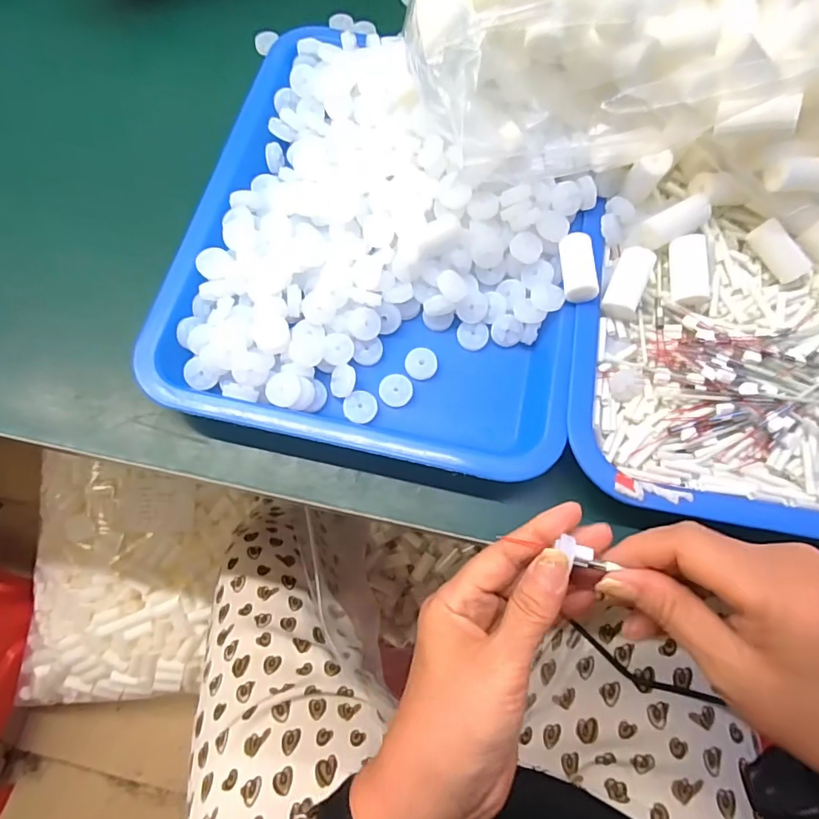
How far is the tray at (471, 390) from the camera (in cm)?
34.6
